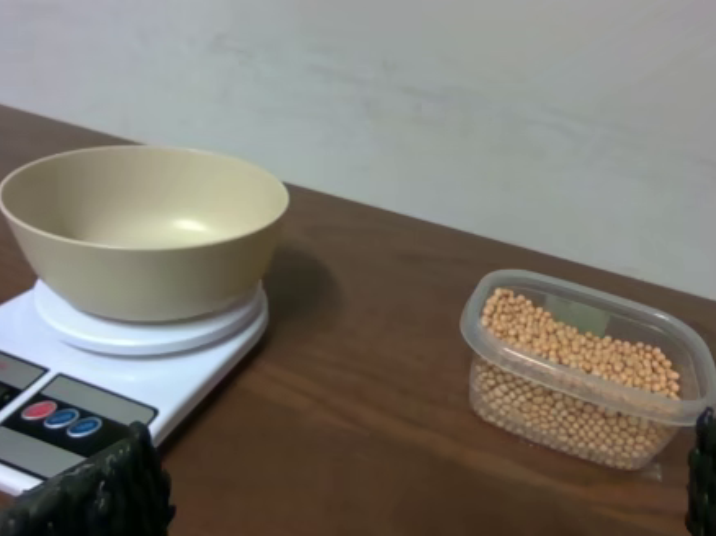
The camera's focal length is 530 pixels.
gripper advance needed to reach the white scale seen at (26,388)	16.7 cm.
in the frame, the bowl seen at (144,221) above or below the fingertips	Above.
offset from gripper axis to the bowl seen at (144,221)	Left 20.8 cm, down 4.7 cm.
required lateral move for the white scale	Left.
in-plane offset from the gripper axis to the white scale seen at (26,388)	Left 21.5 cm, down 9.8 cm.
